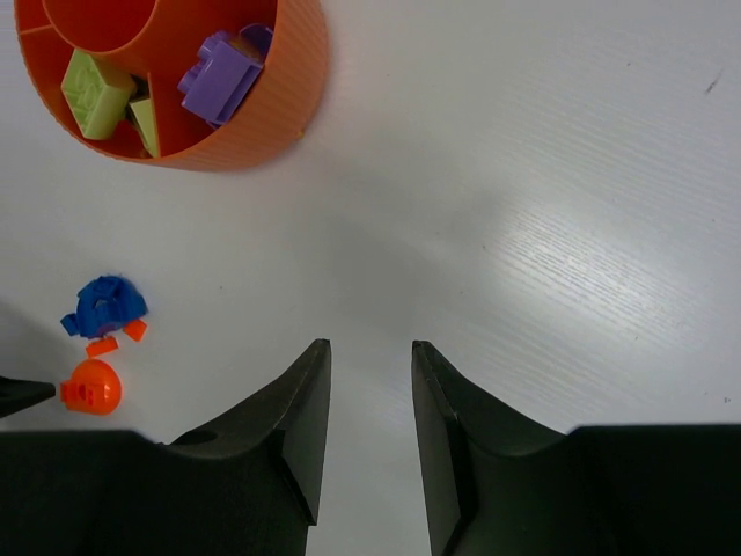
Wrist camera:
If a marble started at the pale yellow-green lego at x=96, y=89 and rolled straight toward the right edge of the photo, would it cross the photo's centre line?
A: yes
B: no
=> A
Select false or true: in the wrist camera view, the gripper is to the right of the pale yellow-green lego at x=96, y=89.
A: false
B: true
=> B
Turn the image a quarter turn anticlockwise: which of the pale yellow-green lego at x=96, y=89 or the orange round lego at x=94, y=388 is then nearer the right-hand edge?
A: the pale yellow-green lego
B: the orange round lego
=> B
